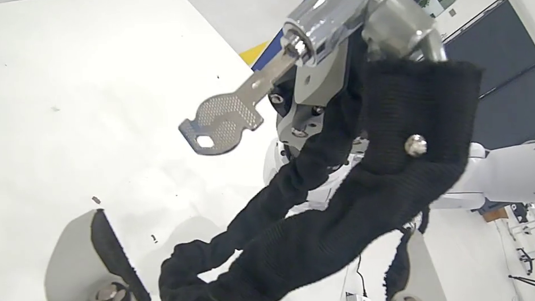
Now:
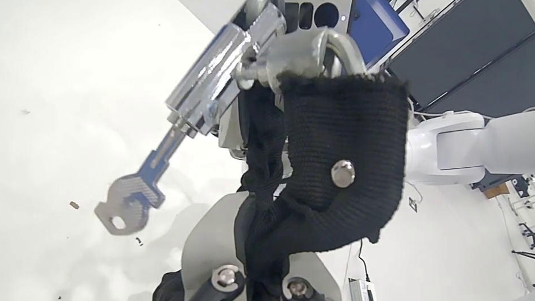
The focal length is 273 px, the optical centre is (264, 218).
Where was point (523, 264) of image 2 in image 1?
[520, 289]
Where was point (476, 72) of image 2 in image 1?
[480, 97]
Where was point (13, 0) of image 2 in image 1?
[48, 2]
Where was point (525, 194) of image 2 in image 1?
[523, 219]
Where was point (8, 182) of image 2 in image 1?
[36, 173]
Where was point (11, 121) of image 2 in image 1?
[41, 116]
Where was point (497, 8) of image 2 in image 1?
[503, 37]
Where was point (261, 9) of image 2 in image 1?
moved
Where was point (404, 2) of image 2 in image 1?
hidden
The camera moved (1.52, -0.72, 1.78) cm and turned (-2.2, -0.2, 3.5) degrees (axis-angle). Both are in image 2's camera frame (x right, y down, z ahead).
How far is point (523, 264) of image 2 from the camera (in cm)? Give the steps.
In image 1: (520, 289)
Lens distortion: too large to triangulate
Depth by eye ≈ 390.9 cm
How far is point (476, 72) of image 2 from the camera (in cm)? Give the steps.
In image 1: (480, 97)
Lens distortion: too large to triangulate
Depth by eye ≈ 322.2 cm
